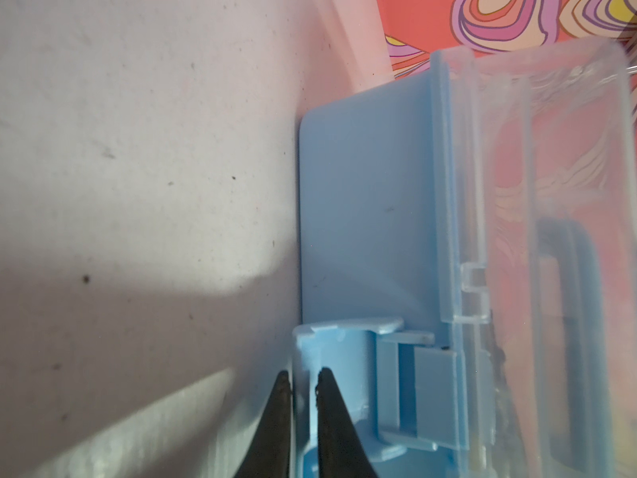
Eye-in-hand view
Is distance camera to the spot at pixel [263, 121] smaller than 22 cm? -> yes
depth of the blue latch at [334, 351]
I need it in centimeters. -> roughly 10.2 cm
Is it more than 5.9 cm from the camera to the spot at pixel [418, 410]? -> yes
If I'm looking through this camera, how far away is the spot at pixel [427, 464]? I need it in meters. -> roughly 0.111 m
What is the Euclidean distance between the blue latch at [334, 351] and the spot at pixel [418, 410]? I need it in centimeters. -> roughly 3.9 cm
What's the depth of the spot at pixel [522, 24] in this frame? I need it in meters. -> roughly 0.533 m
